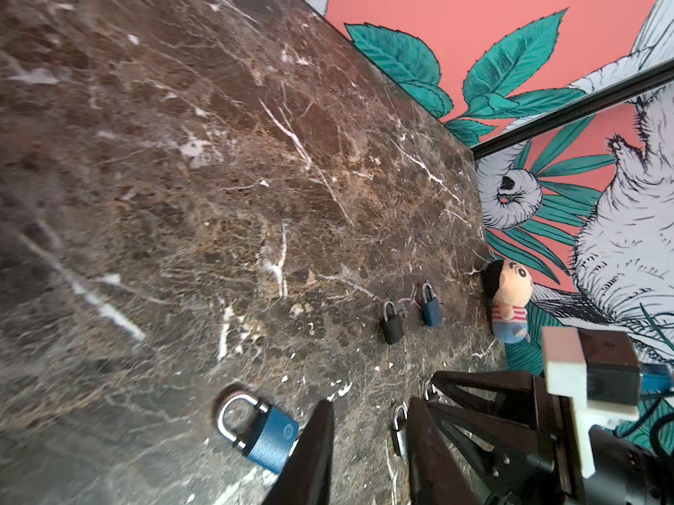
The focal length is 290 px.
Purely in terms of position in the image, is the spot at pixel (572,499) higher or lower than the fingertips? lower
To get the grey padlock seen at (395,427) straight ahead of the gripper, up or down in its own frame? down
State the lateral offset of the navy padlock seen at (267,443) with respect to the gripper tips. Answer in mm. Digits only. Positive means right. -77
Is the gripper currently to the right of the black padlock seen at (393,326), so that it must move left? no
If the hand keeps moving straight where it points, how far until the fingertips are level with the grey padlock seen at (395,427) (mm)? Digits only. 164
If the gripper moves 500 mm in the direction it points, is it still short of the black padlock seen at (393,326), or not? no
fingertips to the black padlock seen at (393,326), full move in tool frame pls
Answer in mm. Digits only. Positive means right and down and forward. 39, 170, 237
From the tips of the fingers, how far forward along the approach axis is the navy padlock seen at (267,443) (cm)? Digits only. 8.0
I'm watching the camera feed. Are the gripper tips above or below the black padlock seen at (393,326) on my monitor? below
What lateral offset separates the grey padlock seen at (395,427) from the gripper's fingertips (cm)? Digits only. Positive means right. 3.9
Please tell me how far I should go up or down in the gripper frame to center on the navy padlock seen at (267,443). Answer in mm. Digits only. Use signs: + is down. 146
